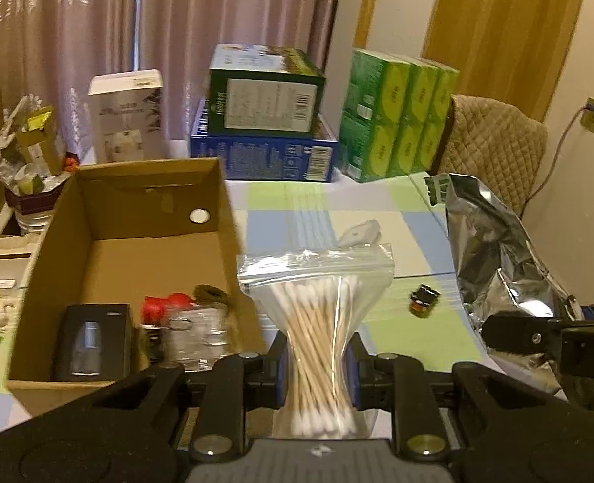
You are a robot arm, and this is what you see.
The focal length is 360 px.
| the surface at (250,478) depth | 2.0 in |
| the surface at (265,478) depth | 2.0 in |
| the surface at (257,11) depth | 52.0 in |
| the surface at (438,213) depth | 27.7 in |
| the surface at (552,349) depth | 5.1 in |
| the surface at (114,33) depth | 48.5 in |
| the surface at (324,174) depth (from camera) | 28.1 in |
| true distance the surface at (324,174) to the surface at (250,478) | 27.1 in |
